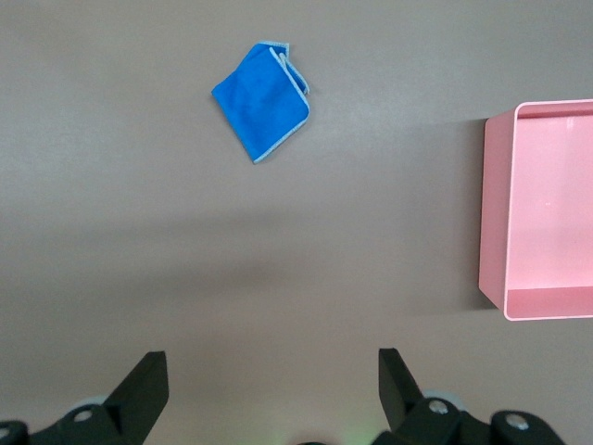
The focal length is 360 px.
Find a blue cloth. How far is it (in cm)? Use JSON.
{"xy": [261, 100], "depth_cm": 57.5}
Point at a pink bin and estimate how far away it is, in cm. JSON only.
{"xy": [495, 212], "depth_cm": 56.5}
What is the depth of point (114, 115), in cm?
59.8
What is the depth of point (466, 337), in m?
0.658
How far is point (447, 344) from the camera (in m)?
0.661
